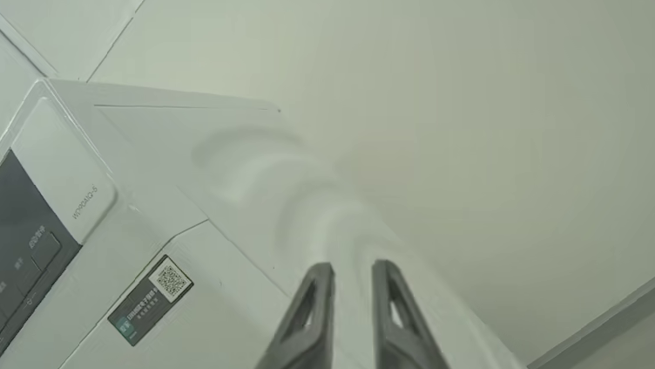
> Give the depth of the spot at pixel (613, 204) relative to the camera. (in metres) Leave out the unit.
0.77
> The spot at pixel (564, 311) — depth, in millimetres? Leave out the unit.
813
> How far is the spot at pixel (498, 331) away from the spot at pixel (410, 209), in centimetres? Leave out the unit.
31
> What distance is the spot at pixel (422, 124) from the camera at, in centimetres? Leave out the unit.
80
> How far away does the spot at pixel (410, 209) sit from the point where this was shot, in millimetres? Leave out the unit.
830
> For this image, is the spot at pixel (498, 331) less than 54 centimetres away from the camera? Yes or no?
no
